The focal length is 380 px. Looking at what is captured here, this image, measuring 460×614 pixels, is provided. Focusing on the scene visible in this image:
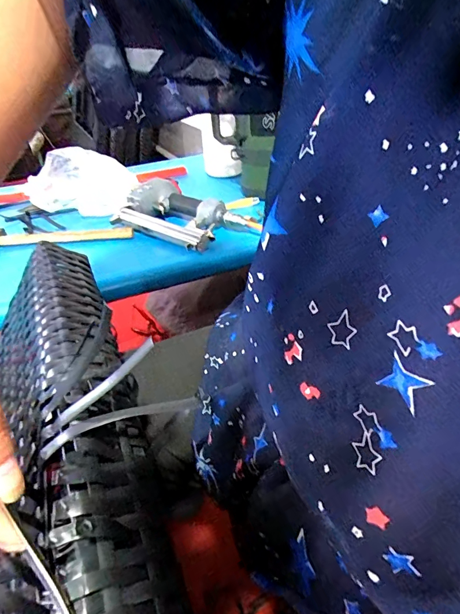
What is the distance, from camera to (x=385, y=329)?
14.8 cm

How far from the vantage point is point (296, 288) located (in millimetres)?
194

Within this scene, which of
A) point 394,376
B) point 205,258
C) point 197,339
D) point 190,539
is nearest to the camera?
point 394,376

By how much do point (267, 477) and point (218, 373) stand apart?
0.449 feet

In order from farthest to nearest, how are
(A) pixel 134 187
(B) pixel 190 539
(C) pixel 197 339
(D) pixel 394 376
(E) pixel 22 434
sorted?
(A) pixel 134 187 → (B) pixel 190 539 → (C) pixel 197 339 → (E) pixel 22 434 → (D) pixel 394 376

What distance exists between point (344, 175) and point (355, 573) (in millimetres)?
168

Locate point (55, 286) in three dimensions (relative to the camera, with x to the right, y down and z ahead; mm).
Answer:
(-183, -21, 396)

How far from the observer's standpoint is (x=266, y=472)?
278 mm

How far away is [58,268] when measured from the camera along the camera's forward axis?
43.2 centimetres

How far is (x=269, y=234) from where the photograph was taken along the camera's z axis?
0.21m

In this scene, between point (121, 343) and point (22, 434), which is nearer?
point (22, 434)

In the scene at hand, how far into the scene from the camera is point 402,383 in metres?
0.15

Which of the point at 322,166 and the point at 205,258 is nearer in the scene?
the point at 322,166

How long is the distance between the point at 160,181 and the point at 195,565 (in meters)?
0.77

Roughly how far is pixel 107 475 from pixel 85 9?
0.26 meters

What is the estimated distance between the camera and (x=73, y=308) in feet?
1.21

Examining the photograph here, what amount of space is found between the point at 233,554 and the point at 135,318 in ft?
2.47

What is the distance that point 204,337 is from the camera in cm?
48.1

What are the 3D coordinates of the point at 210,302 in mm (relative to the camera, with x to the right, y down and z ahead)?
(-54, -12, 1063)

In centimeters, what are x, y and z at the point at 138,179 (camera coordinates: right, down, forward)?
(-24.4, -33.9, 100.6)

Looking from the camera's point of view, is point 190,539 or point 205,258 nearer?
point 205,258

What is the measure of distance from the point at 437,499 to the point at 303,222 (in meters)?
0.13

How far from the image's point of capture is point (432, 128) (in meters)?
0.14
